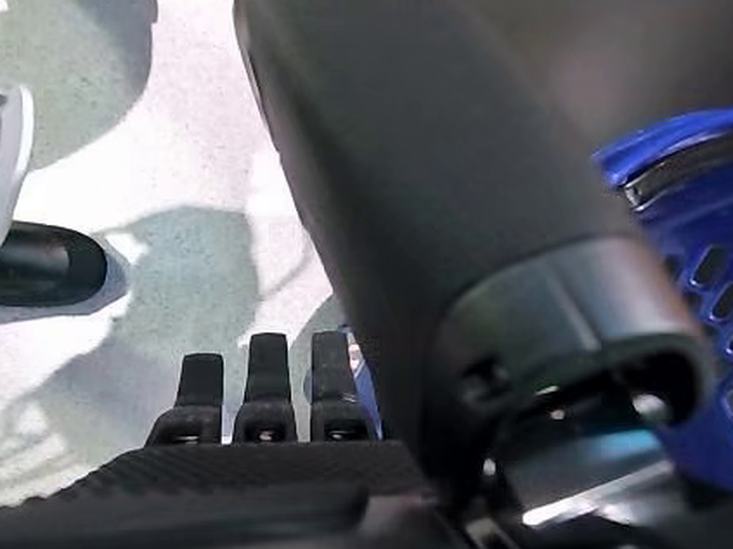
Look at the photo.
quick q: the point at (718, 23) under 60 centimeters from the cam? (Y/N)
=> Y
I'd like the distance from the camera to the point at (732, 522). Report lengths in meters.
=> about 0.057 meters
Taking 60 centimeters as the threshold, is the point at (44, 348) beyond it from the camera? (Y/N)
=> N
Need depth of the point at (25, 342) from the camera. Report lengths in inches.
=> about 15.4 inches
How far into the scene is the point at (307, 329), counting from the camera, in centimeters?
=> about 47.8 centimeters
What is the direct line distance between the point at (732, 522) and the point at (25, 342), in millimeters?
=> about 454 millimeters
